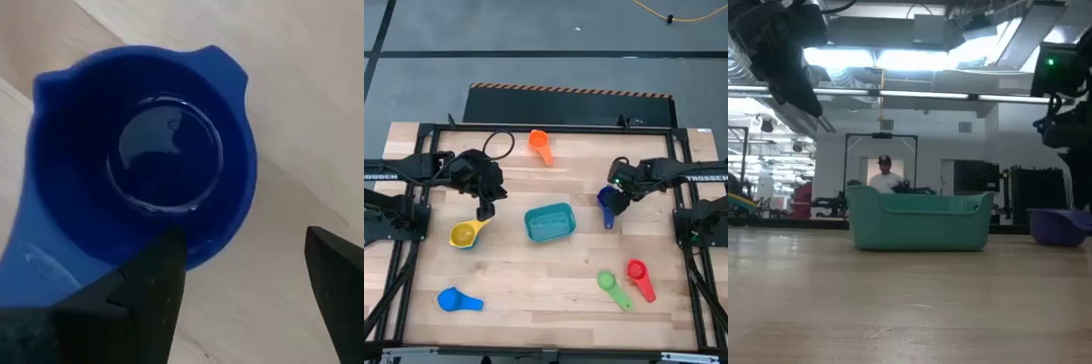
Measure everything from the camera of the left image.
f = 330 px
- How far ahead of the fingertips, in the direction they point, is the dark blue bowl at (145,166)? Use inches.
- 1.9 inches
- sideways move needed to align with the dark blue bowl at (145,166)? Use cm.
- left 4.5 centimeters
